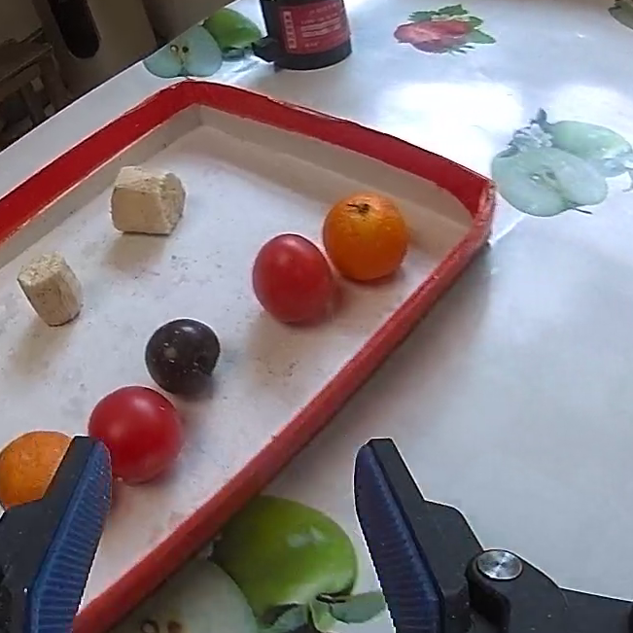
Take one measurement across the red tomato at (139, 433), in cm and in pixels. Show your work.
Real size ≈ 3.1 cm
Edges: (113, 392), (163, 472)
Apparent size = √((163 − 113)² + (472 − 392)²) = 94 px
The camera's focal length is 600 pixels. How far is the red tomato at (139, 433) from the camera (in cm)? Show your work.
Depth = focal length × real size ÷ apparent size = 600 × 3.1 ÷ 94 = 19.8 cm
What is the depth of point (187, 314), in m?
0.249
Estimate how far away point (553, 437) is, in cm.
17.5
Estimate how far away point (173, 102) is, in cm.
34.1
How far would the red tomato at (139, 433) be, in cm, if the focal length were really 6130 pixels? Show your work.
Depth = focal length × real size ÷ apparent size = 6130 × 3.1 ÷ 94 = 202.2 cm
